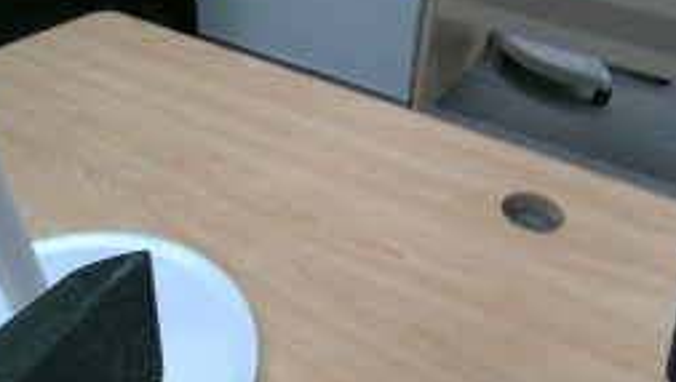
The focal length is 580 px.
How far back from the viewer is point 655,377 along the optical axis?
1.066 ft

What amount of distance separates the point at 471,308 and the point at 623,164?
1.361m

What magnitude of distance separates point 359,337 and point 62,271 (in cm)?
18.8

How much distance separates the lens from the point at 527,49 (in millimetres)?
1793

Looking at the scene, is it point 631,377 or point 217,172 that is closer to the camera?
point 631,377

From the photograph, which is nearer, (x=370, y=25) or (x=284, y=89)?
(x=284, y=89)

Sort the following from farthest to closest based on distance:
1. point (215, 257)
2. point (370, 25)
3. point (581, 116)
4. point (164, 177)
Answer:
point (581, 116), point (370, 25), point (164, 177), point (215, 257)

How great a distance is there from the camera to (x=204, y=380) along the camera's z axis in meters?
0.305

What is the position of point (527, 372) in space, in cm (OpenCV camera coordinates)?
(11.1, 10.6, 32.6)

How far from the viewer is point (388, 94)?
1.639m

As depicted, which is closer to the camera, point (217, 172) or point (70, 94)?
point (217, 172)

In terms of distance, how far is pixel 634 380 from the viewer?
0.324 metres

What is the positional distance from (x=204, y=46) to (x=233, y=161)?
0.708 feet

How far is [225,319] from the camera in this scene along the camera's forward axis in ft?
1.107

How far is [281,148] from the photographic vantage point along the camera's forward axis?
496 mm

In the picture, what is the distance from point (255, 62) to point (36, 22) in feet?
4.483

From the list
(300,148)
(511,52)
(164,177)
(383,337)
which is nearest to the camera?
(383,337)

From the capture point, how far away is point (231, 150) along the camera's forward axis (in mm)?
490

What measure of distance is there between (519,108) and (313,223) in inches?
57.64

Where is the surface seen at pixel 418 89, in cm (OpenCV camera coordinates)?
(22.0, -27.4, 159.6)

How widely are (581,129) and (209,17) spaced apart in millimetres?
1152

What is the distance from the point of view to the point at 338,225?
421 mm

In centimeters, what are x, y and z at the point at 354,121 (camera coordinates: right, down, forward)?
(1.5, -6.2, 53.6)
